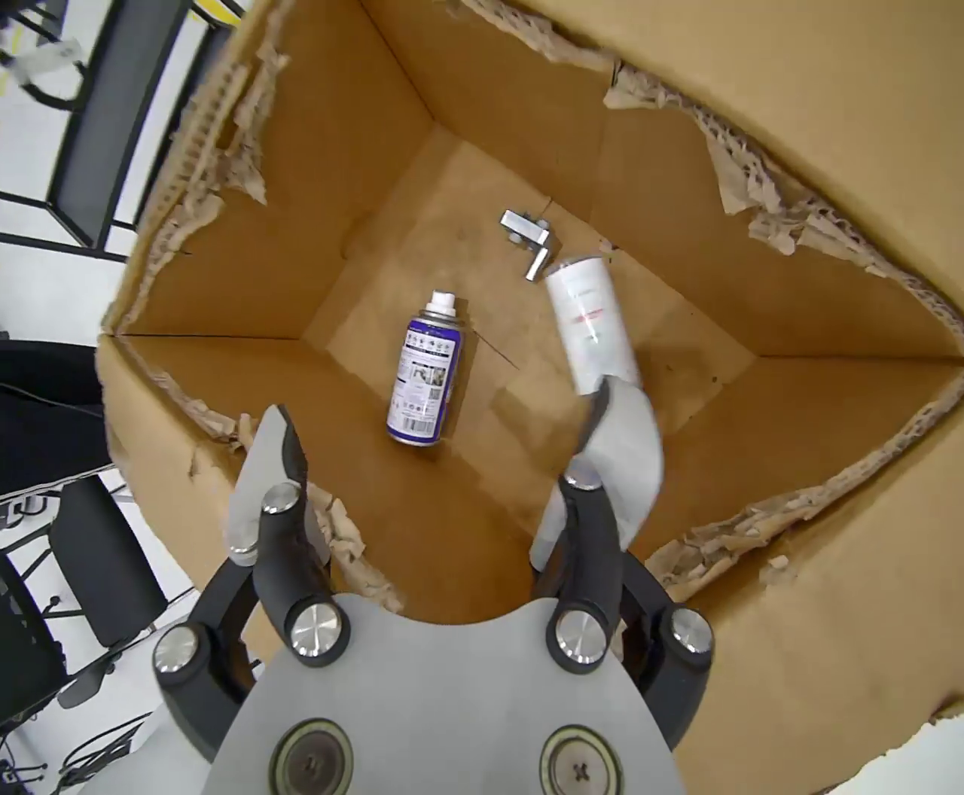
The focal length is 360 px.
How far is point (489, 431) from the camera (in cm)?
29.5
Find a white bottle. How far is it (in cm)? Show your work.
Pixel: (593, 335)
Edges: (560, 334), (621, 317)
Size in pixels = √((621 - 560)² + (334 - 317)²) = 63 px
True size ≈ 4.1 cm
Distance = focal length × true size / size in pixels = 360 × 4.1 / 63 = 23.4 cm
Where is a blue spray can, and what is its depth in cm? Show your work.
Pixel: (433, 335)
Edges: (410, 444), (444, 292)
Size in pixels = √((444 - 410)² + (444 - 292)²) = 156 px
True size ≈ 11.7 cm
Distance = focal length × true size / size in pixels = 360 × 11.7 / 156 = 27.0 cm
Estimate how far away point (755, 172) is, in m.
0.104
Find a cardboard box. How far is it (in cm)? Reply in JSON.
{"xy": [346, 164], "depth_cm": 23.2}
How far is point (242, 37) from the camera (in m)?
0.149
